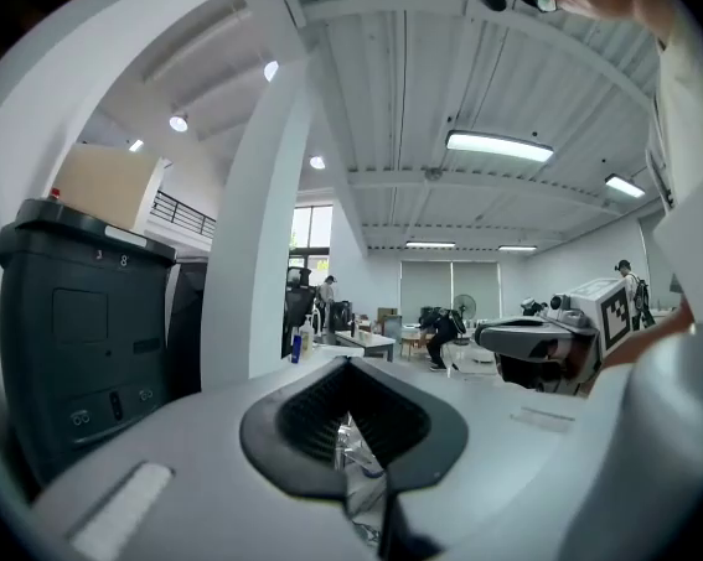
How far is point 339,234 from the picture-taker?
19.312 ft

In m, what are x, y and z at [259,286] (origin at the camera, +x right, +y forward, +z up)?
(-0.294, 0.564, -0.022)

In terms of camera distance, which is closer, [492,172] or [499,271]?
[492,172]

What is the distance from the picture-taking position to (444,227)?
386.0 centimetres

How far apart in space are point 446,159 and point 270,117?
2074 mm

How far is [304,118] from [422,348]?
14.040 feet

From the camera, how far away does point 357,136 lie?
1.663 m

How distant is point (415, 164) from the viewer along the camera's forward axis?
6.610 ft

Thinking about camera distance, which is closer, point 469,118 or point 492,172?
point 469,118

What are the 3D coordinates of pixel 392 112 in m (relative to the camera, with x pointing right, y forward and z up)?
(0.388, 1.330, 1.541)

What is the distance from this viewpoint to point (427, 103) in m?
1.181

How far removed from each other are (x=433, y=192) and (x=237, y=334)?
308.2 centimetres

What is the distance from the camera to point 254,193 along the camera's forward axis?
0.580 metres

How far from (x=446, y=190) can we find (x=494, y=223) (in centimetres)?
183.6

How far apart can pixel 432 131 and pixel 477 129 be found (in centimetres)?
47.5

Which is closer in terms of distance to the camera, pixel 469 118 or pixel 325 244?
pixel 469 118

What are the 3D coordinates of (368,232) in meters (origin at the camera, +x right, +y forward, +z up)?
(0.394, 4.107, 1.086)

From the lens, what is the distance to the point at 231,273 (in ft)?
1.831

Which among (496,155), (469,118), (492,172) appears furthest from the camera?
(492,172)

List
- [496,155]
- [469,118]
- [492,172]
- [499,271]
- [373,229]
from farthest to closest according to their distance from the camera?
[499,271]
[373,229]
[492,172]
[496,155]
[469,118]

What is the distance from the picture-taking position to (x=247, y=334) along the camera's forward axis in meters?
0.523

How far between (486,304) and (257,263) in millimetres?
6430

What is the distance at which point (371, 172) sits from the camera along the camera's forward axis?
7.323ft
